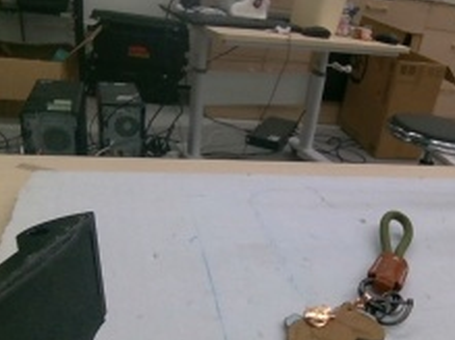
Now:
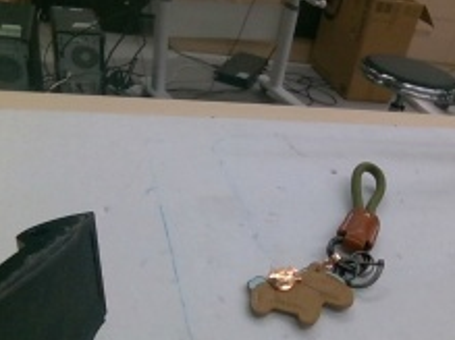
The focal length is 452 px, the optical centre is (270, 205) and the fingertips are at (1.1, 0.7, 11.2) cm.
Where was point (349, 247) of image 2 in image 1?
[380, 288]
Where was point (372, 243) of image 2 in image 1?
[402, 284]
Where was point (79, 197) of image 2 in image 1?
[132, 246]
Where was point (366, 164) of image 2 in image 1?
[393, 212]
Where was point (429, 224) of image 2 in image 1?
out of view
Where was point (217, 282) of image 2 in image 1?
[256, 320]
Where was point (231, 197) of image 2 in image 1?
[267, 245]
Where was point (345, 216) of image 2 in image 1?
[375, 260]
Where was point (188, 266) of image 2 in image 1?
[229, 305]
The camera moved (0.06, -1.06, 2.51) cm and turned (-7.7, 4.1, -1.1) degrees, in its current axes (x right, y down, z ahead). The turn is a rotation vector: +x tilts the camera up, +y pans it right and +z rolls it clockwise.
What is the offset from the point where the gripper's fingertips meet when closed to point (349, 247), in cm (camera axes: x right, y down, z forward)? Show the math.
Match in image 1: (380, 288)
Lens distortion: small, but the parallax is too slight for a reliable depth
Depth by eye ≈ 27.7 cm
Right of the camera = (x − centre x) × depth / focal length = (349 − 270) × 27.7 / 452 = 4.8 cm
Down from the camera = (y − centre y) × depth / focal length = (247 − 205) × 27.7 / 452 = 2.6 cm
Offset = (right, down, depth) − fingertips = (4.8, 2.6, 27.7) − (1.1, 0.7, 11.2) = (3.7, 1.9, 16.5) cm
Would the fingertips close on that exact spot? no
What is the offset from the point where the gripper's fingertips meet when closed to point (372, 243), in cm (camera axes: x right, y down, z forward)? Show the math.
Match in image 1: (402, 284)
Lens distortion: small
Corrected for the turn = (402, 284) rotated by (7.7, -4.1, 1.1) degrees = (365, 224)
Disparity in y = 224 − 243 = -19 px
Pixels from centre = 224 − 205 = 19 px
Depth = (focal length × move down − pixels from centre × move ahead) / disparity = (452 × (-1.06) − 19 × 2.51) / (-19) = (-479.12 − 47.69) / (-19) = -526.81 / (-19) = 27.7 cm
Right of the camera = (x − centre x) × depth / focal length = (372 − 270) × 27.7 / 452 = 6.3 cm
Down from the camera = (y − centre y) × depth / focal length = (243 − 205) × 27.7 / 452 = 2.3 cm
Offset = (right, down, depth) − fingertips = (6.3, 2.3, 27.7) − (1.1, 0.7, 11.2) = (5.2, 1.6, 16.5) cm
Would the fingertips close on that exact spot? no
